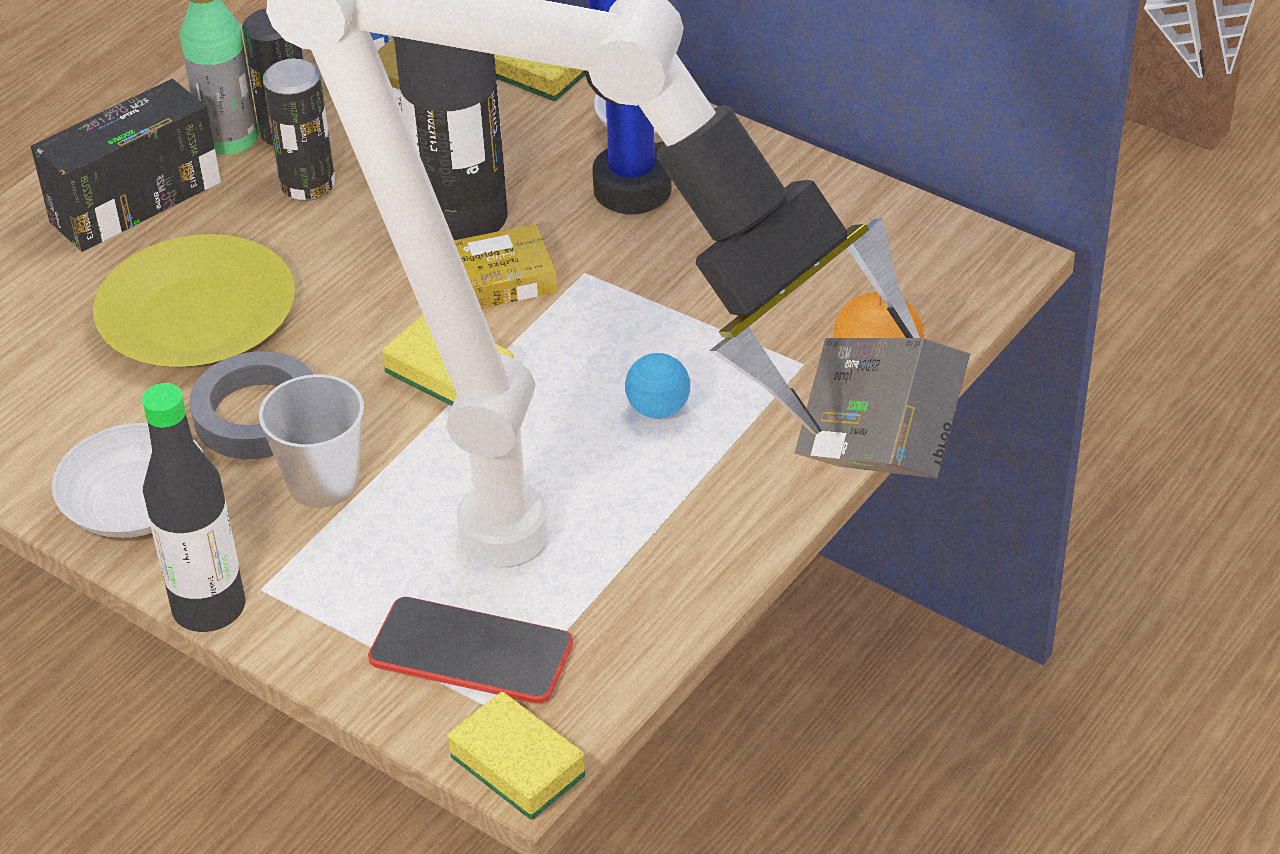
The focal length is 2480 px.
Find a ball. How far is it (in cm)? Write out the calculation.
Pixel: (657, 385)
Opposite edges: (658, 353), (658, 418)
Size in pixels = 418 - 353 = 65 px
Real size ≈ 5.5 cm
Depth = focal length × real size / size in pixels = 2480 × 5.5 / 65 = 209.8 cm
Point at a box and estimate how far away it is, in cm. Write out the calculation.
Pixel: (126, 164)
Opposite edges: (45, 204), (209, 125)
Size in pixels = √((209 - 45)² + (204 - 125)²) = 182 px
Real size ≈ 17.0 cm
Depth = focal length × real size / size in pixels = 2480 × 17.0 / 182 = 231.6 cm
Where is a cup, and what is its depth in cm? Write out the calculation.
Pixel: (315, 437)
Opposite edges: (311, 375), (311, 506)
Size in pixels = 506 - 375 = 131 px
Real size ≈ 11.0 cm
Depth = focal length × real size / size in pixels = 2480 × 11.0 / 131 = 208.2 cm
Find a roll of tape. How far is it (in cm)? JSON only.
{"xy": [230, 382], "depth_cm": 217.8}
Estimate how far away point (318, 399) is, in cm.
208.7
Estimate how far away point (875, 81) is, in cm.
235.7
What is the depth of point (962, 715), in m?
2.68
